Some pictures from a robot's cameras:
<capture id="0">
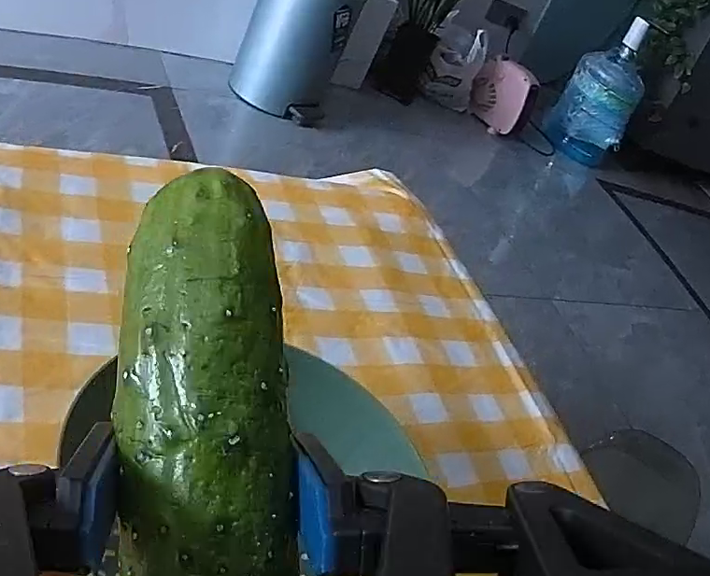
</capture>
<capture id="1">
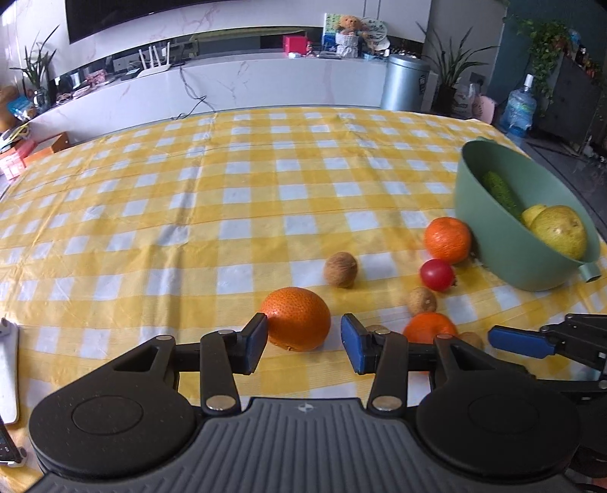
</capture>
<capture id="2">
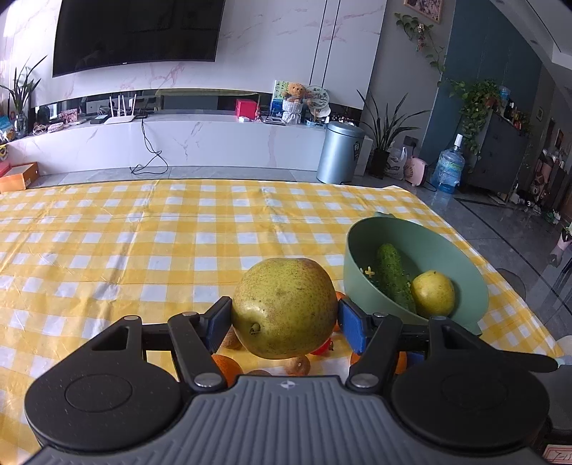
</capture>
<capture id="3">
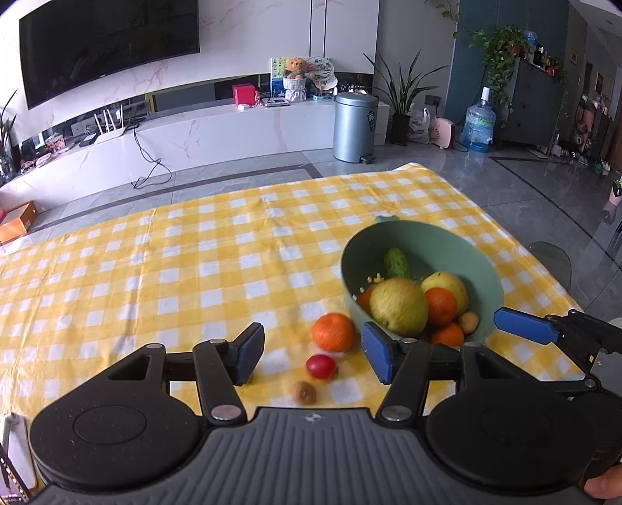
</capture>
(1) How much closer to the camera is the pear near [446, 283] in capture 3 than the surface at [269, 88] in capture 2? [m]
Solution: 1.34 metres
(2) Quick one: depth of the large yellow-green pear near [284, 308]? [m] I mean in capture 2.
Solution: 0.12 metres
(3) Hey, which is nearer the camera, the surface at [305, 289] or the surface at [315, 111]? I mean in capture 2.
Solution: the surface at [305, 289]
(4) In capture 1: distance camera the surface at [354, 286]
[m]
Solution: 0.23 metres
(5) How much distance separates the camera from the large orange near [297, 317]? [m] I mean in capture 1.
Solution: 0.15 metres
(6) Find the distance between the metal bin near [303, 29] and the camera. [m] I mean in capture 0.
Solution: 1.54 metres
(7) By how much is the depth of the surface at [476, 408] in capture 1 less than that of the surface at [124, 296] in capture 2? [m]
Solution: 0.21 metres
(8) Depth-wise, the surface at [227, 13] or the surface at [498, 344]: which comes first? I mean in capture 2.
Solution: the surface at [498, 344]
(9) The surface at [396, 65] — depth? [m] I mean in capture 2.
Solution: 1.73 metres
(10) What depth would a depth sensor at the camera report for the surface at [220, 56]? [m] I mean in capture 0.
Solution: 1.77 metres
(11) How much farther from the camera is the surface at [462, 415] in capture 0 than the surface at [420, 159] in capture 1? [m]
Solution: 0.15 metres
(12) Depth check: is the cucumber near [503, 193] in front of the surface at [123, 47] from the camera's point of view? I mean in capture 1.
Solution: yes
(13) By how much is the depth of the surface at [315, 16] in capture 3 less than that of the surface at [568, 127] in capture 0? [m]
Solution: 1.07 metres
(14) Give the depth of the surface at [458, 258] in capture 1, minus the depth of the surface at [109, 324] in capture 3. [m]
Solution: -0.09 metres
